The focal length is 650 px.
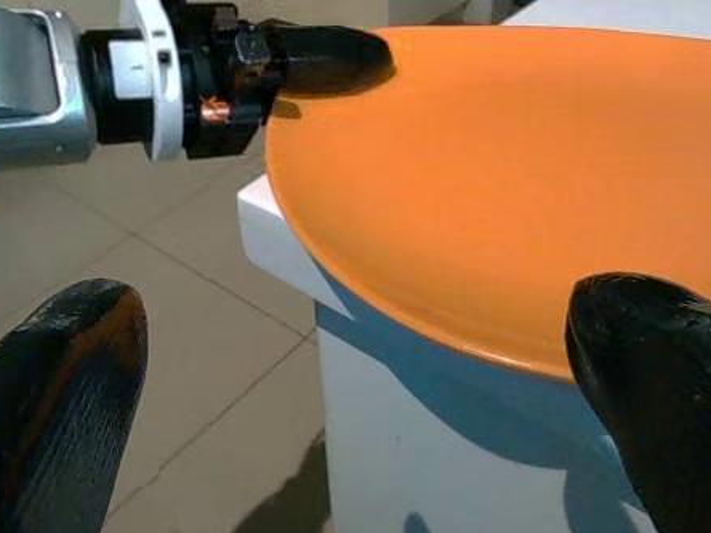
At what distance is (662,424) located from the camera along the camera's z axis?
3.15 inches

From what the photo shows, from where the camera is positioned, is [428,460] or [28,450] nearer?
[28,450]

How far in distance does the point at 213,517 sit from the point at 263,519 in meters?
0.070

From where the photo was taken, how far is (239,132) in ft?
0.870

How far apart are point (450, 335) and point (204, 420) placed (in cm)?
91.1

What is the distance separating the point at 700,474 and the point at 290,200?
16.5cm

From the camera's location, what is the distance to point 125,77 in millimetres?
249

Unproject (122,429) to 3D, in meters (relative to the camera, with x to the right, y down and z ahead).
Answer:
(-0.032, 0.023, 0.088)

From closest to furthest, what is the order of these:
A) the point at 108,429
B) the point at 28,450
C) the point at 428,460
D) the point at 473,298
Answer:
the point at 28,450 < the point at 108,429 < the point at 473,298 < the point at 428,460

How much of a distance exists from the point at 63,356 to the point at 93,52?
0.211 meters

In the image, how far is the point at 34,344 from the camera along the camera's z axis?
73 millimetres

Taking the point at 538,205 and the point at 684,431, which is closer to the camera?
the point at 684,431

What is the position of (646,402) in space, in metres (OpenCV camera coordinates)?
(0.036, 0.017, 0.083)

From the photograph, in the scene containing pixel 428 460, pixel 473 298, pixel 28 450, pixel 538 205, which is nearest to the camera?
pixel 28 450

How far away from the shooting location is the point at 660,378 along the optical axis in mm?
79

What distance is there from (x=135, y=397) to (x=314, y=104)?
198 mm

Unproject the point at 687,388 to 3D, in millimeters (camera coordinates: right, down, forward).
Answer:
(37, 13, 74)

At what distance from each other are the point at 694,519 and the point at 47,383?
0.074 meters

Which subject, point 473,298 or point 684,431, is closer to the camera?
point 684,431

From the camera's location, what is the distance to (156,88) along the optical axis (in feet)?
0.810

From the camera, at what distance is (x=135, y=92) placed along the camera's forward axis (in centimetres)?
25.0

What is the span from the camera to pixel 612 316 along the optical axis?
9.0 cm

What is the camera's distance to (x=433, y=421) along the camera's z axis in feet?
0.886
